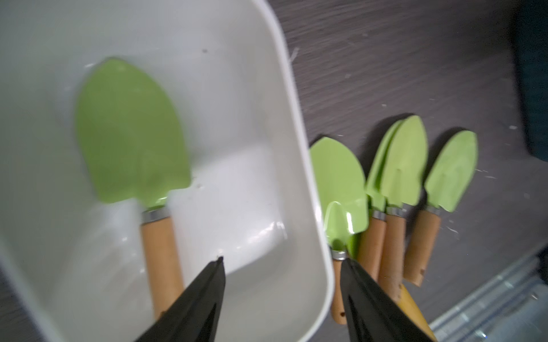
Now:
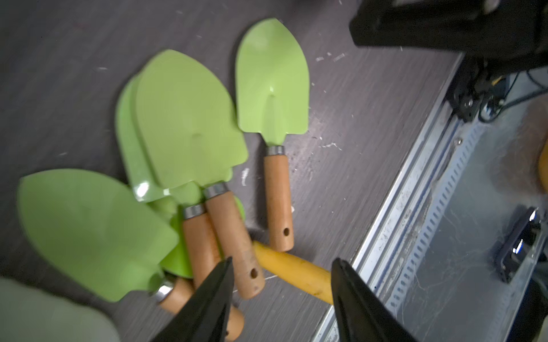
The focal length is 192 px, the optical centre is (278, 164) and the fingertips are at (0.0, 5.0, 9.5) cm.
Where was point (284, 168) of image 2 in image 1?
[436, 225]
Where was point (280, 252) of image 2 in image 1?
[404, 282]
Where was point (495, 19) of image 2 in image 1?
out of view
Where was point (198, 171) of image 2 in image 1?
[391, 193]
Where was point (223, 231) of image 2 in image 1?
[392, 241]
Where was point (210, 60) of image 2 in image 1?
[429, 132]
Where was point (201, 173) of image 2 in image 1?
[392, 195]
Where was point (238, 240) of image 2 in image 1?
[400, 255]
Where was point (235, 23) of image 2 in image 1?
[452, 121]
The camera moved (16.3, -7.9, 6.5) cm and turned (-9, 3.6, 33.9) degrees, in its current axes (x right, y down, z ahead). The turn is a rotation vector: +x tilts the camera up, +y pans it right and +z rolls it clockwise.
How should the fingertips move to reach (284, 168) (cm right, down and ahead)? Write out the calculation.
Match in image 1: (436, 225)
Lens distortion: small
Without the rotation = (436, 225) rotated by (9, -3.6, -33.9) degrees = (416, 104)
Shift in x = 416 − 284 = 132 px
Pixels from centre = 416 − 278 = 138 px
Depth = (focal length × move right − pixels from centre × move ahead) ÷ shift = (192 × 16.3 − 138 × 6.5) ÷ 132 = (3129.6 − 897) ÷ 132 = 2232.6 ÷ 132 = 16.9 cm
Right of the camera = (x − centre x) × depth ÷ focal length = (284 − 278) × 16.9 ÷ 192 = 0.5 cm
Down from the camera = (y − centre y) × depth ÷ focal length = (168 − 164) × 16.9 ÷ 192 = 0.4 cm
Offset = (right, down, depth) − fingertips = (0.5, 0.4, 16.9) − (0.0, 5.0, 9.5) = (0.5, -4.6, 7.4) cm
Would the fingertips close on that exact spot? no
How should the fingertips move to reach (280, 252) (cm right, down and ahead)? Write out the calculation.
Match in image 1: (404, 282)
Lens distortion: small
Without the rotation = (404, 282) rotated by (9, -3.6, -33.9) degrees = (414, 165)
Shift in x = 414 − 280 = 134 px
Pixels from centre = 414 − 278 = 136 px
Depth = (focal length × move right − pixels from centre × move ahead) ÷ shift = (192 × 16.3 − 136 × 6.5) ÷ 134 = (3129.6 − 884) ÷ 134 = 2245.6 ÷ 134 = 16.8 cm
Right of the camera ≈ 0.1 cm
Down from the camera ≈ 7.2 cm
Offset = (right, down, depth) − fingertips = (0.1, 7.2, 16.8) − (0.0, 5.0, 9.5) = (0.1, 2.2, 7.3) cm
Would the fingertips close on that exact spot? no
